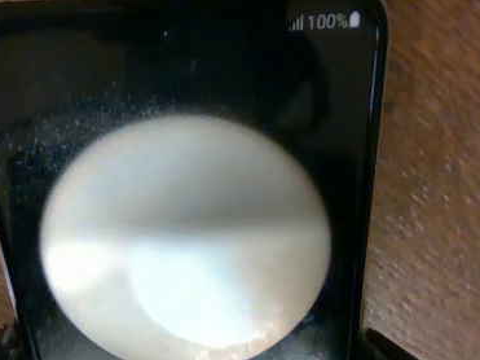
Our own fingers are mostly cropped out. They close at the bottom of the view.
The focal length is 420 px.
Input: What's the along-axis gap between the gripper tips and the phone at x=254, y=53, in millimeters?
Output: Looks like 8 mm.
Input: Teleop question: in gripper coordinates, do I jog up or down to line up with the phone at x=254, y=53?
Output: To aim directly at the phone at x=254, y=53, the end effector must shift, in its own frame, up.
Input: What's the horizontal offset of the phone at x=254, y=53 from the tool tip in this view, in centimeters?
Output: Roughly 1.0 cm to the right for the phone at x=254, y=53.
